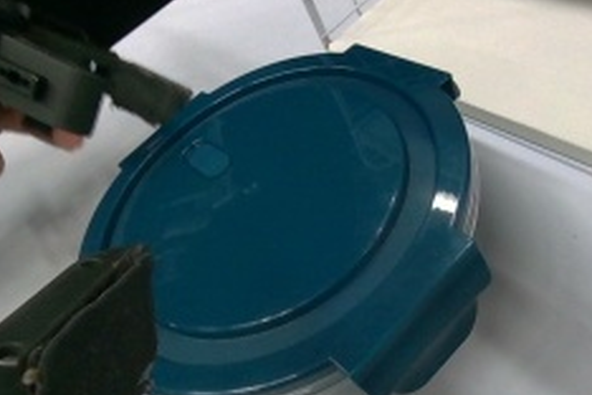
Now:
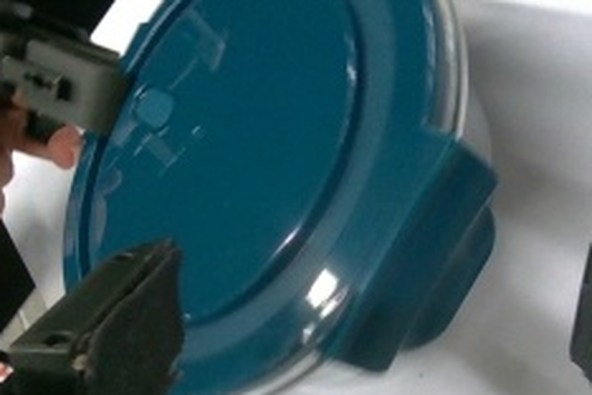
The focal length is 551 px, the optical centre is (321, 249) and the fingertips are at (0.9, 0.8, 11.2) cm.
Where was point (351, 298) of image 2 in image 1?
[369, 342]
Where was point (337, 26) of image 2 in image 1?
[389, 145]
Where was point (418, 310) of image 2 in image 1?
[413, 364]
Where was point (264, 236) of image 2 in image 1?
[299, 282]
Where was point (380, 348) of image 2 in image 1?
[385, 384]
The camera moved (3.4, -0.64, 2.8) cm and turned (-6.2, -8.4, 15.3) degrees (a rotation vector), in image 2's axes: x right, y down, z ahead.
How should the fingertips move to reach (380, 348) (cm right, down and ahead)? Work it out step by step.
In image 1: (385, 384)
Lens distortion: small
Corrected for the turn = (385, 384) rotated by (6.2, 8.4, -15.3) degrees = (492, 293)
Shift in x = 492 − 380 = 112 px
Pixels from centre = 492 − 321 = 171 px
Depth = (focal length × move right − pixels from centre × move ahead) / shift = (551 × 3.4 − 171 × 2.8) / 112 = (1873.4 − 478.8) / 112 = 1394.6 / 112 = 12.5 cm
Right of the camera = (x − centre x) × depth / focal length = (380 − 321) × 12.5 / 551 = 1.3 cm
Down from the camera = (y − centre y) × depth / focal length = (348 − 249) × 12.5 / 551 = 2.2 cm
Offset = (right, down, depth) − fingertips = (1.3, 2.2, 12.5) − (0.9, 0.8, 11.2) = (0.4, 1.4, 1.3) cm
Is that point where the fingertips would close? maybe
